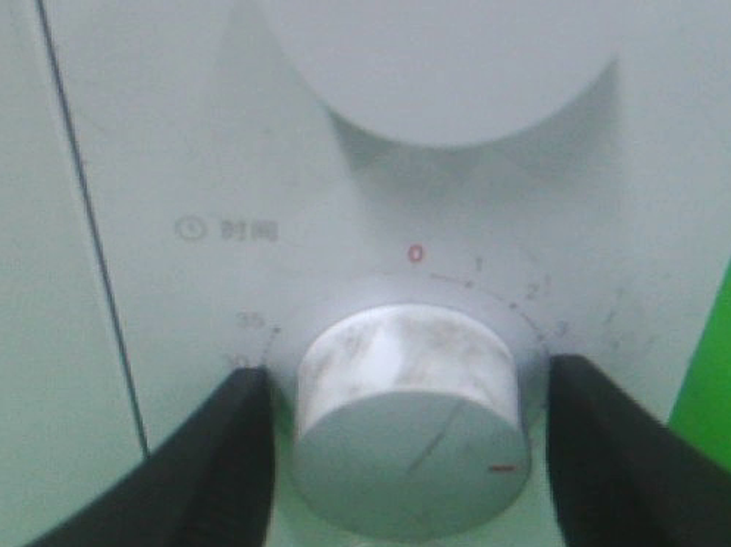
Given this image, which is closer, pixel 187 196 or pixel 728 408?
pixel 187 196

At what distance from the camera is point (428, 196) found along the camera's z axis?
0.332 ft

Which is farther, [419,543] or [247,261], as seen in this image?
[419,543]

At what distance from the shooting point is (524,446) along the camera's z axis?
0.360ft

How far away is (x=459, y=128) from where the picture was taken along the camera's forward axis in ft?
0.252

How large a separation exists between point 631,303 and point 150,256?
0.240 feet

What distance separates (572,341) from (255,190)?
2.21 inches

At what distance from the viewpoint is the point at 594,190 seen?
100 millimetres

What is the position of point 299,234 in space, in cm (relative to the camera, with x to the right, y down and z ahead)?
(-1.0, -0.6, 10.6)

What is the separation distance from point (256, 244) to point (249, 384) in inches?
0.79

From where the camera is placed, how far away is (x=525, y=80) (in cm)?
7.3

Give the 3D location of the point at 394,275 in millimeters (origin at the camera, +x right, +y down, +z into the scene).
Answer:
(4, 0, 110)

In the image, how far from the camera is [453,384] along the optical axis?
0.104 meters

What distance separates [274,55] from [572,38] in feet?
0.121

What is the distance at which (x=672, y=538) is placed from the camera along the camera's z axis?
0.074 m

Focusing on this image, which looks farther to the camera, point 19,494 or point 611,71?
point 19,494

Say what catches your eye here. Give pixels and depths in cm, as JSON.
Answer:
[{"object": "larger power knob", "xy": [443, 12], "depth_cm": 6.9}]

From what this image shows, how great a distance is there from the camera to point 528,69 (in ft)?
0.238
